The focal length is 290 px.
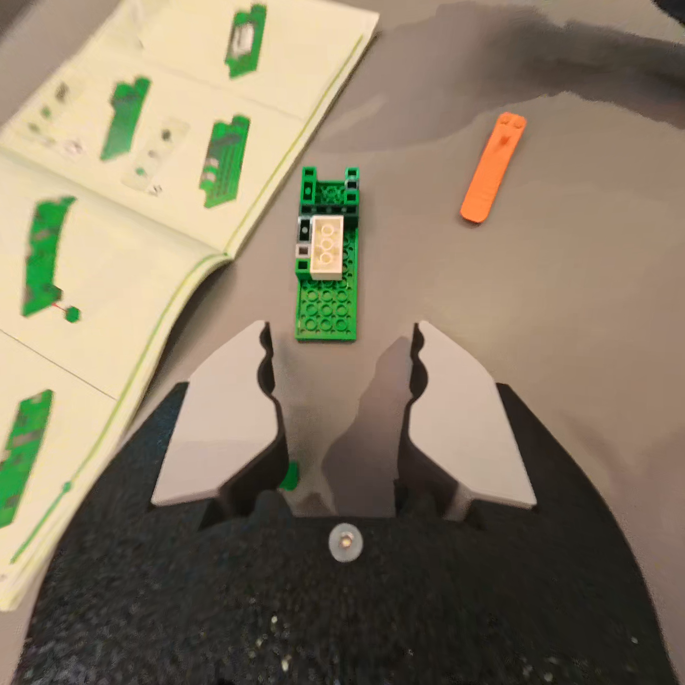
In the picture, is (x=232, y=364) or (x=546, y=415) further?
(x=546, y=415)

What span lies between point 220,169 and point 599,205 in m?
0.229

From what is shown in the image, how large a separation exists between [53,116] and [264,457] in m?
0.271

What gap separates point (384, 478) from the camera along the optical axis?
140mm

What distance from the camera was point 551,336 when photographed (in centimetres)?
15.4

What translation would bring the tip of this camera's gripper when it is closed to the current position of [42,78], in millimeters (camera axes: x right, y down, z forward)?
(-205, -172, 53)

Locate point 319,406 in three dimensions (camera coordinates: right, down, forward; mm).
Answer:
(-12, 33, 148)

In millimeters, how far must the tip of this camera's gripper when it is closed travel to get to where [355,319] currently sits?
10

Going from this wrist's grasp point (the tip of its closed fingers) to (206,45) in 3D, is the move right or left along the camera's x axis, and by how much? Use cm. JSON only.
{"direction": "left", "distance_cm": 9.5}

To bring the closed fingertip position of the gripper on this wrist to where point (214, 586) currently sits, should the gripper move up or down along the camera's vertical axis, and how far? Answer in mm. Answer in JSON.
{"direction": "down", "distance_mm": 47}

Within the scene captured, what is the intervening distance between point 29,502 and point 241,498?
0.150m

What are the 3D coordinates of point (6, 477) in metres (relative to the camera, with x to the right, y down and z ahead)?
(-0.163, 0.065, 0.139)

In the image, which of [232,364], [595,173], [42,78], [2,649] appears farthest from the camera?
[42,78]

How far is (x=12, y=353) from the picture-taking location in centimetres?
15.0

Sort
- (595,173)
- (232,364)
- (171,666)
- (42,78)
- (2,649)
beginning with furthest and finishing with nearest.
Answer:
(42,78) > (595,173) > (2,649) > (232,364) > (171,666)

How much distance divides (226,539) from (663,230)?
0.842 feet

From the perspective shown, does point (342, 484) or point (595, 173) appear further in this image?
point (595, 173)

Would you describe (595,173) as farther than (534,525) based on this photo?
Yes

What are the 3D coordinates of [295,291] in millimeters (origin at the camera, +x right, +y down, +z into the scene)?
(-26, -29, 161)

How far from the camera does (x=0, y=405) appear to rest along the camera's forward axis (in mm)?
147

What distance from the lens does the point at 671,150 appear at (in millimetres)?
178

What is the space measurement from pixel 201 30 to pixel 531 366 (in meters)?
0.311

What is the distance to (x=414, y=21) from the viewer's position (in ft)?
0.672

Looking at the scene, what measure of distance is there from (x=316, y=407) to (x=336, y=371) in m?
0.021

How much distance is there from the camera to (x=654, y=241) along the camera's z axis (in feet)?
0.542

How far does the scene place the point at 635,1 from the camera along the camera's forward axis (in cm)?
20.5

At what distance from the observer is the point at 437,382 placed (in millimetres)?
91
